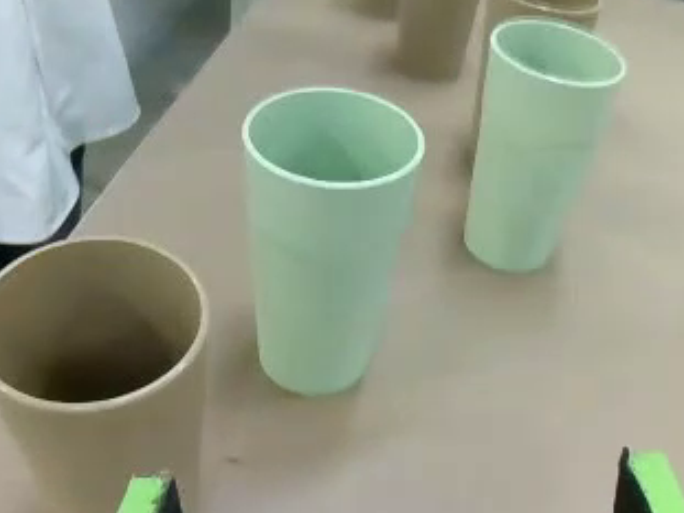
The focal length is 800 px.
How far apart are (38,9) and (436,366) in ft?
1.661

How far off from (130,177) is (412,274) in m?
0.234

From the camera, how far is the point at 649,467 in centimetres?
12.0

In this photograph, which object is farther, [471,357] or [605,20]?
[605,20]

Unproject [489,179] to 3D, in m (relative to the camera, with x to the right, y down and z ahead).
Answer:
(0.098, -0.051, 0.524)

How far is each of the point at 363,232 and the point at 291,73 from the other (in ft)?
1.384

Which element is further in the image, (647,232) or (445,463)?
(647,232)

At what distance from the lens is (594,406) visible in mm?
472

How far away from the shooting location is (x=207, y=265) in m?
0.541

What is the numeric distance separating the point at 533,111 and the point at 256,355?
0.224 meters

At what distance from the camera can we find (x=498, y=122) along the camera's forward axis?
49.3cm

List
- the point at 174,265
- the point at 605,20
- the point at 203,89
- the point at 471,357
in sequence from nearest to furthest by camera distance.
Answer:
the point at 174,265, the point at 471,357, the point at 203,89, the point at 605,20

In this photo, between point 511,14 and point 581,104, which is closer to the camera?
point 581,104

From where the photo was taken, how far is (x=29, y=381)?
0.998 feet

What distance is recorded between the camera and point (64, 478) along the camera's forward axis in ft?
0.911

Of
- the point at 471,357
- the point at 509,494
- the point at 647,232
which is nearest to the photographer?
the point at 509,494

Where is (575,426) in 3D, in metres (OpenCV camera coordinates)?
(0.140, 0.102, 0.459)

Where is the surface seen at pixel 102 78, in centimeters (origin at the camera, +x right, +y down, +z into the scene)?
(-24.9, -18.5, 79.1)

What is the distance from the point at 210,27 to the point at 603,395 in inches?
110.83

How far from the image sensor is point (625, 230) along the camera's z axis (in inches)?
24.20

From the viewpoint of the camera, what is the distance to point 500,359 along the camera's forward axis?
49.5 centimetres

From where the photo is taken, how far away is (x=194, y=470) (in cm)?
32.1

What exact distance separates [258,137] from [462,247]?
0.231 meters
